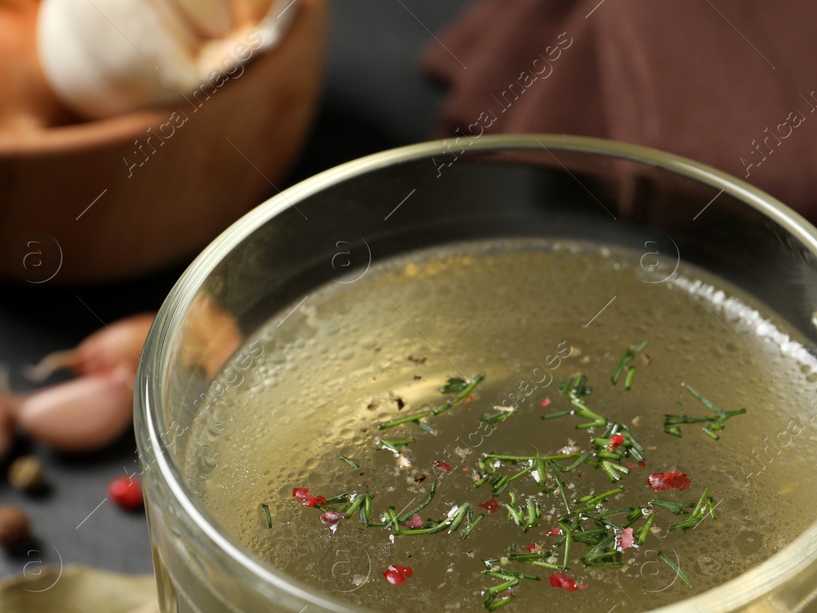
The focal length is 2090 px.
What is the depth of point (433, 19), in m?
0.45
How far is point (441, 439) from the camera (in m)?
0.26
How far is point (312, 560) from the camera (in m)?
0.24
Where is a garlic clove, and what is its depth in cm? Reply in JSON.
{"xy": [99, 350], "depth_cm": 36.7}
